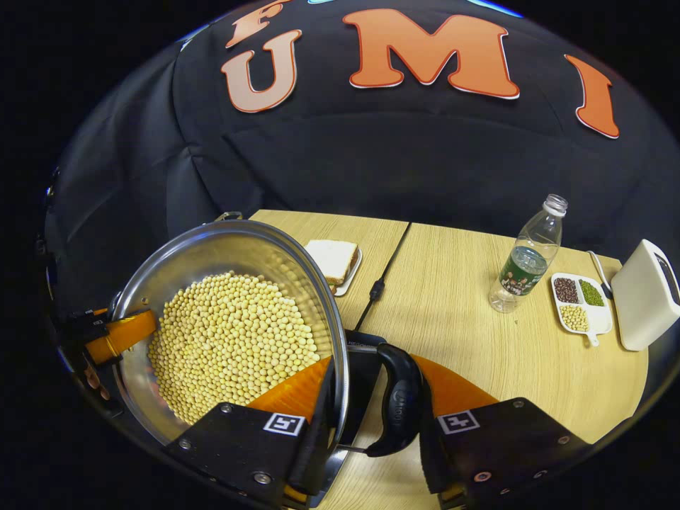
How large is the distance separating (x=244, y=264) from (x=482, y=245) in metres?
0.46

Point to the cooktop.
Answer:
(356, 382)

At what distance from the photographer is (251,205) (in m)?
0.78

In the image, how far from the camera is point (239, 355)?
17.9cm

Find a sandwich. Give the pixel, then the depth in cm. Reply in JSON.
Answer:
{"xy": [333, 261], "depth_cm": 38.7}

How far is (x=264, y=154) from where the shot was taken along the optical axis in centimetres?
58.6

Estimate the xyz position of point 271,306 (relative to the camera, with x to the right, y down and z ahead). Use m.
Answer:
(-0.067, 0.056, 0.210)

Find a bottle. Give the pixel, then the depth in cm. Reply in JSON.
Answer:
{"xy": [528, 255], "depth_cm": 21.7}

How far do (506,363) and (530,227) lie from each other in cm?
22.4

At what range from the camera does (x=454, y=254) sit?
1.378 feet

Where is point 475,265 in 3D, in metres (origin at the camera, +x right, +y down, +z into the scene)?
(0.263, 0.023, 0.387)

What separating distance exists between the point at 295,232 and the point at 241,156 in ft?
1.19

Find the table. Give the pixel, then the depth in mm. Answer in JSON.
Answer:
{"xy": [452, 333], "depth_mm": 295}

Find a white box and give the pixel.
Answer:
(647, 294)

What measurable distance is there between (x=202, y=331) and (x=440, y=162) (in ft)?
1.77

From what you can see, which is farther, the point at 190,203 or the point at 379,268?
the point at 190,203

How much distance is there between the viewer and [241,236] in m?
0.19

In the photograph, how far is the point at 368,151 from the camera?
0.48 metres

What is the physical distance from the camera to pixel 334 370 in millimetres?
110

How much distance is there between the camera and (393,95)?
13.57 inches

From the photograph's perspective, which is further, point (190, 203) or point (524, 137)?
point (190, 203)

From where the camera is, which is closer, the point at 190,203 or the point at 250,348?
the point at 250,348
